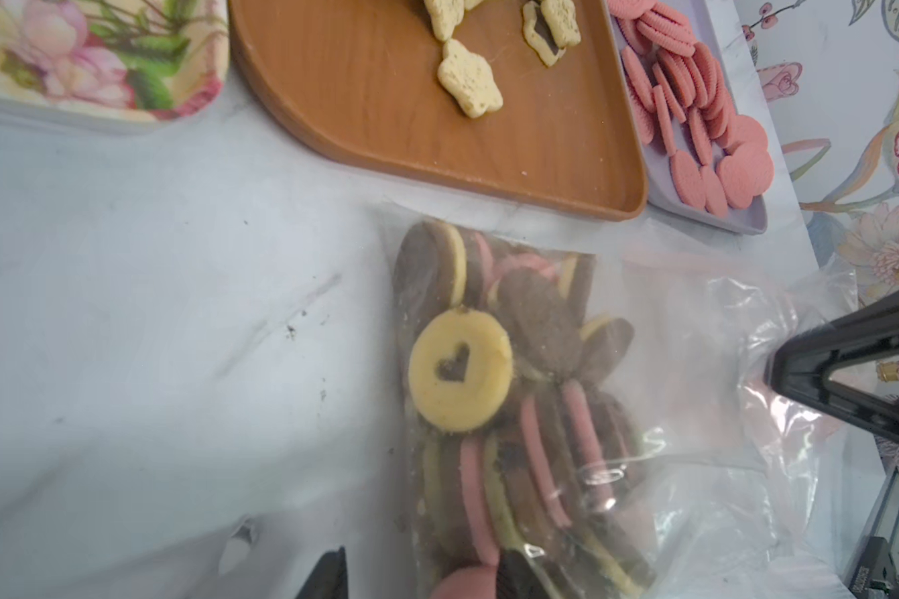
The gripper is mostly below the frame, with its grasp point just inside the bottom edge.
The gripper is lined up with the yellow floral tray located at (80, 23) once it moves 8.0 centimeters to the left and 9.9 centimeters up.
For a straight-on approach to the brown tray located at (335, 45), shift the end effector 3.0 centimeters to the left and 9.8 centimeters up.
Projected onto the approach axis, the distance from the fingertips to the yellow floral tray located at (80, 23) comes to 6.0 centimeters.
